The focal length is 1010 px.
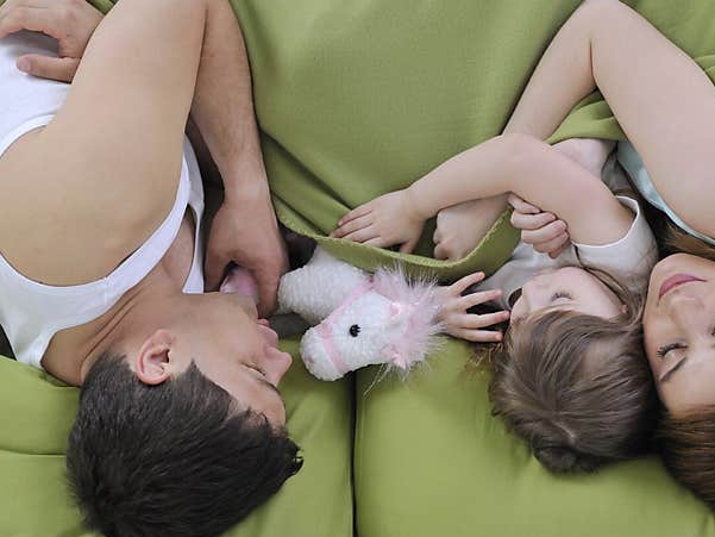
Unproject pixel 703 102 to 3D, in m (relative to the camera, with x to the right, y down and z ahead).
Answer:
(0.44, -0.21, 1.28)

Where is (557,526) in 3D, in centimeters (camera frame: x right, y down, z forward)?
(24, 31, 122)

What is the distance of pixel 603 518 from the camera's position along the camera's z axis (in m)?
1.22

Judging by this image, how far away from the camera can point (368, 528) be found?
1.31 m

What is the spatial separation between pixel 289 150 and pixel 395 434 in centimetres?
43

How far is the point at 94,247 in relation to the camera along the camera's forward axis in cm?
115

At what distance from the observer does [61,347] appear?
4.15 feet

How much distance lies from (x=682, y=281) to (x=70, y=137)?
2.46 feet

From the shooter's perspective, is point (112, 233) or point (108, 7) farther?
point (108, 7)

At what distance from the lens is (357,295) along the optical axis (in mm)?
1365

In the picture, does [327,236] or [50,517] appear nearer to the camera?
[50,517]

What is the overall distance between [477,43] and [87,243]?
600 millimetres

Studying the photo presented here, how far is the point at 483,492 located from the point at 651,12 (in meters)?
0.68

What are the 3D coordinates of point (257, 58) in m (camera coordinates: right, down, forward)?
(-0.14, -0.29, 1.39)

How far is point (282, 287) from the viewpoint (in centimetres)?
144

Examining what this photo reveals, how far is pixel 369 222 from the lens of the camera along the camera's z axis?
143cm

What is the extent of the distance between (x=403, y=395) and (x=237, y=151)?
16.2 inches

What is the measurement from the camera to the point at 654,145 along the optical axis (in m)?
1.29

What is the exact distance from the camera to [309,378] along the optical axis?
1.40 m

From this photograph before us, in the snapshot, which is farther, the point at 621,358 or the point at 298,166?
the point at 298,166

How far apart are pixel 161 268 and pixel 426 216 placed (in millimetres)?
369
